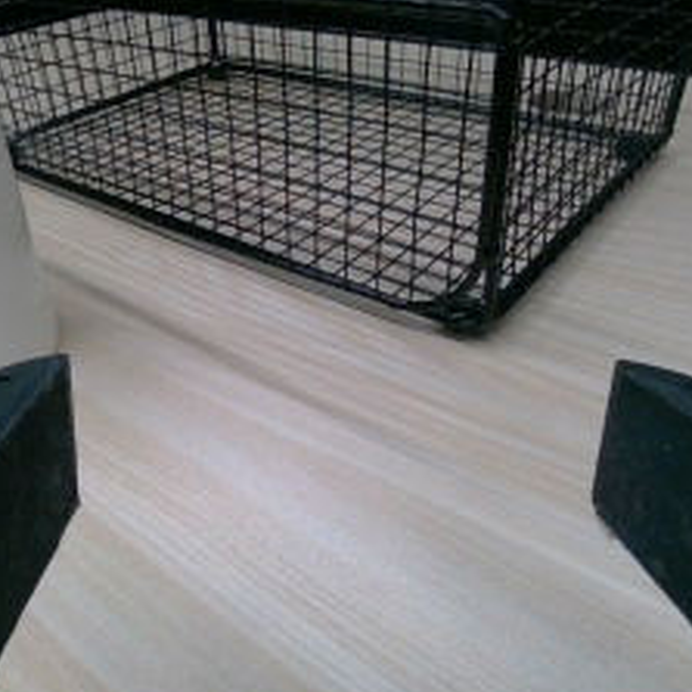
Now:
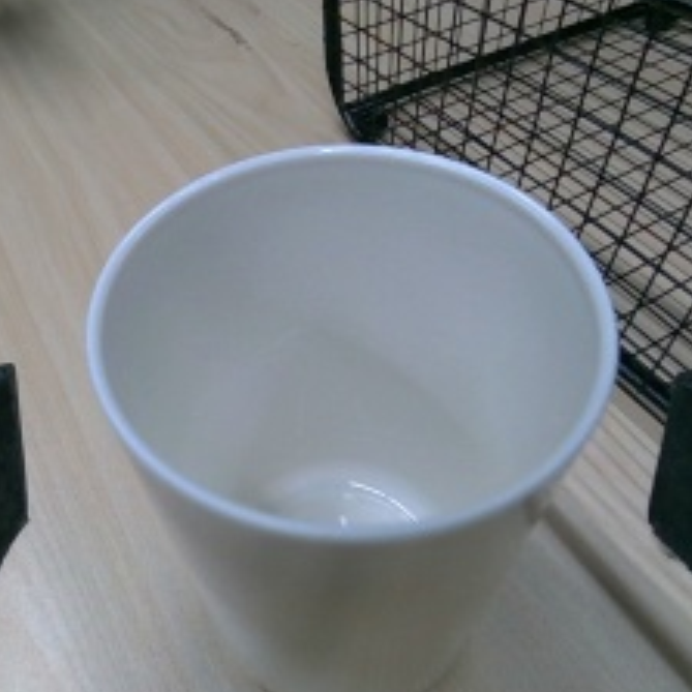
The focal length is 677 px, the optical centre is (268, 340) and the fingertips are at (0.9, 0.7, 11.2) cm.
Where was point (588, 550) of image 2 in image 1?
[148, 313]
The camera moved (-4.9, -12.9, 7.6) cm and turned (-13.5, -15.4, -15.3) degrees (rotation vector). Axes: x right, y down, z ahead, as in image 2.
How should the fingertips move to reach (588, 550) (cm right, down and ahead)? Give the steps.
Same point in image 1: (148, 313)
Lens distortion: small
Corrected for the turn = (148, 313) rotated by (13.5, 15.4, 15.3) degrees = (363, 143)
Parallax in y = 143 - 550 = -407 px
Pixels from centre = 143 - 340 = -197 px
Depth = (focal length * move down - pixels from centre * move ahead) / parallax = (677 * (-12.9) - (-197) * 7.6) / (-407) = (-8733.3 - (-1497.2)) / (-407) = -7236.1 / (-407) = 17.8 cm
Right of the camera = (x - centre x) * depth / focal length = (588 - 268) * 17.8 / 677 = 8.4 cm
Down from the camera = (y - centre y) * depth / focal length = (550 - 340) * 17.8 / 677 = 5.5 cm
From the fingertips = (right, down, depth) - fingertips = (8.4, 5.5, 17.8) - (0.9, 0.7, 11.2) = (7.5, 4.8, 6.6) cm
Would closing now pinch that exact spot? no
